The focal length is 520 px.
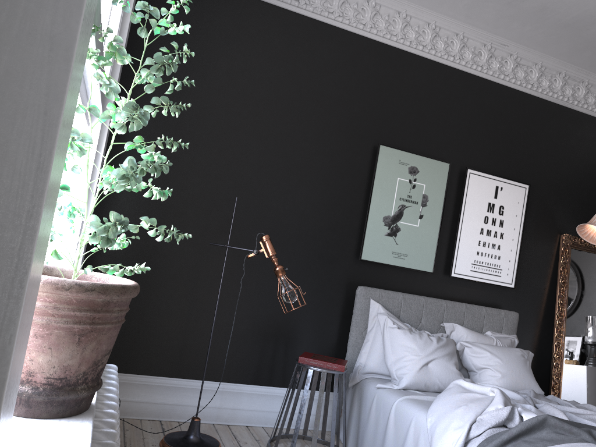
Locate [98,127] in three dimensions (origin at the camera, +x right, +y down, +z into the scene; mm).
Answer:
(-929, -493, 2398)

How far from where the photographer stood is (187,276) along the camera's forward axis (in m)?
4.15

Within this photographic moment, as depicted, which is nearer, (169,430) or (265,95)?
(169,430)

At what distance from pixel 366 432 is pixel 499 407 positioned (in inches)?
46.5

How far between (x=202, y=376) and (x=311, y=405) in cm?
92

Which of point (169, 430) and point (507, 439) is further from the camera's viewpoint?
point (169, 430)

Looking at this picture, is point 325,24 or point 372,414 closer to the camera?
point 372,414

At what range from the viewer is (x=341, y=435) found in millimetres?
4299

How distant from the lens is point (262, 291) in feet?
14.3

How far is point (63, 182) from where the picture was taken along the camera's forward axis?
2432 mm

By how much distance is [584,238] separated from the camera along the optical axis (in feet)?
15.9

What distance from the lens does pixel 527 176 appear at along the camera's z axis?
530 cm

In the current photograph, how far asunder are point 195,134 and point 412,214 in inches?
82.0

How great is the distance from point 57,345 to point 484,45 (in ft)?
16.4

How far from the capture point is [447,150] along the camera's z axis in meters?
4.97

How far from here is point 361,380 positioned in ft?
13.8

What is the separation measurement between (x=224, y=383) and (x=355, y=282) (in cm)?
144

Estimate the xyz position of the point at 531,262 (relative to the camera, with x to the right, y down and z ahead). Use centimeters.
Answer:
(240, 29, 532)

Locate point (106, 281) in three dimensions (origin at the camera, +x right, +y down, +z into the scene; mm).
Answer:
(-559, 140, 1503)

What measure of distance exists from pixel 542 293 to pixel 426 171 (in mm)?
1871

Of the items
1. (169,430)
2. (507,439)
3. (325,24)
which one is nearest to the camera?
(507,439)

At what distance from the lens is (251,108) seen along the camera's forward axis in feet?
14.2

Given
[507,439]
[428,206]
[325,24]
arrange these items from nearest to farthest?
[507,439] → [325,24] → [428,206]
